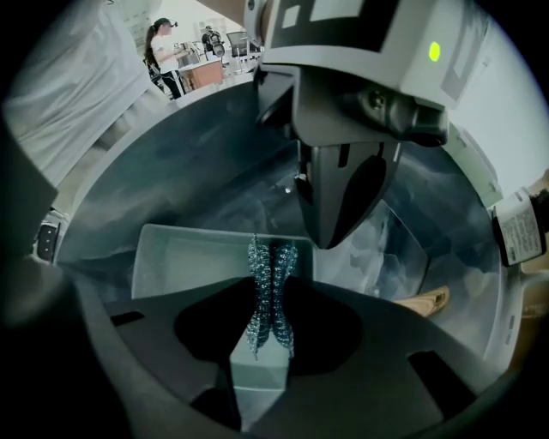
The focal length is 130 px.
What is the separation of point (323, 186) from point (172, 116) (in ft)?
0.44

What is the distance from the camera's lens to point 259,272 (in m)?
0.10

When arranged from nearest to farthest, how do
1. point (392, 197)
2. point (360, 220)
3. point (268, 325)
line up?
point (268, 325) → point (360, 220) → point (392, 197)

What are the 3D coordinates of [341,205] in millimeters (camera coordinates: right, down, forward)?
(48, -7, 84)

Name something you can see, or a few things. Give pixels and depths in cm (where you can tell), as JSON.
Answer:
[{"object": "blue metallic mesh scrubber", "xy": [270, 287]}, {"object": "pale rectangular pan", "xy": [202, 261], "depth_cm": 14.3}]

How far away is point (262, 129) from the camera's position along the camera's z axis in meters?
0.16

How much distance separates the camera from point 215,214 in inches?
6.78

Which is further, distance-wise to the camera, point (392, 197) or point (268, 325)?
point (392, 197)

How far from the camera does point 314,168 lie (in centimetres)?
6.2

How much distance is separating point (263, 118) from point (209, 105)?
0.08 metres

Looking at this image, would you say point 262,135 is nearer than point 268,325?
No

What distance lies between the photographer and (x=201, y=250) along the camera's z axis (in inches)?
5.79

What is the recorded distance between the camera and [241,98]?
0.348 ft

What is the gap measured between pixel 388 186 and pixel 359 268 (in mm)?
113

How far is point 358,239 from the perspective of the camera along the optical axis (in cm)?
16.3

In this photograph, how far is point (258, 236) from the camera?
0.12m

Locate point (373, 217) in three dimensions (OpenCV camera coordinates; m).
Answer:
(0.158, 0.002, 0.175)

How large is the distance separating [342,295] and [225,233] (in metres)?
0.11
